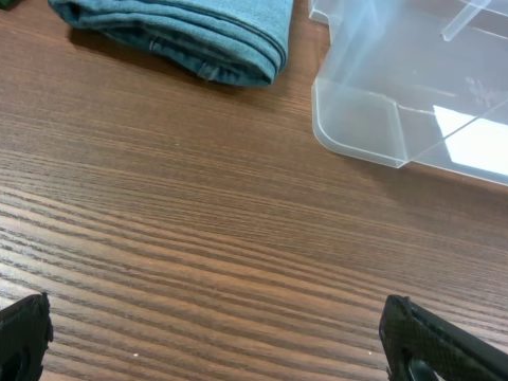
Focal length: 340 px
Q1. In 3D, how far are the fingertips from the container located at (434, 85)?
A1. ~0.187 m.

